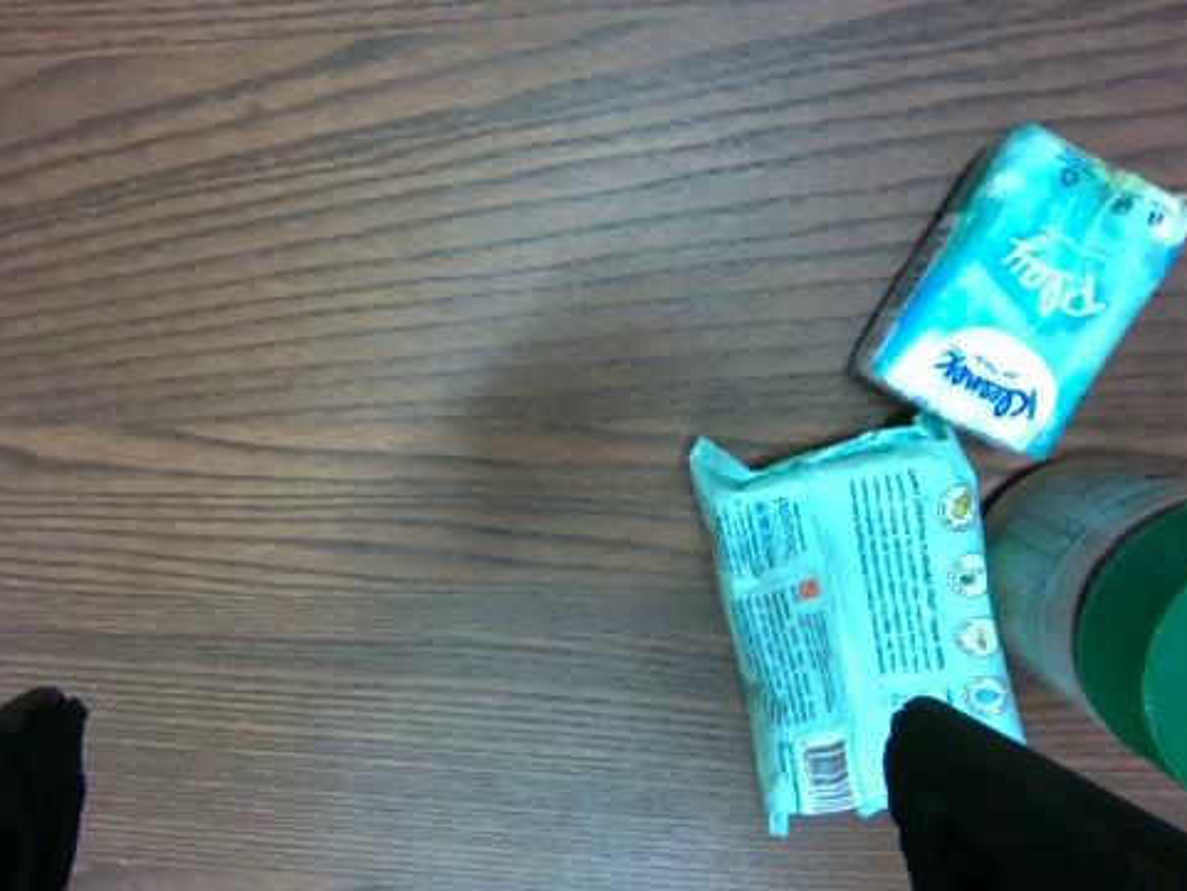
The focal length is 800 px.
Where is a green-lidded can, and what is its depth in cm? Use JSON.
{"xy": [1146, 565], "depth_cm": 17.0}
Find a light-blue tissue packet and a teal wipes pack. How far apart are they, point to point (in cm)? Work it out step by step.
Light-blue tissue packet: pixel (1042, 261), depth ≈ 20.5 cm
Teal wipes pack: pixel (844, 528), depth ≈ 21.9 cm
Gap across the image ≈ 8.4 cm
Depth gap = 21.9 - 20.5 = 1.4 cm
Distance = sqrt(gap across the image^2 + depth gap^2) = sqrt(8.4^2 + 1.4^2) = 8.5 cm
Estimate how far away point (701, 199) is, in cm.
23.9
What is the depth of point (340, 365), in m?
0.259
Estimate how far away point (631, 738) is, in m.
0.263
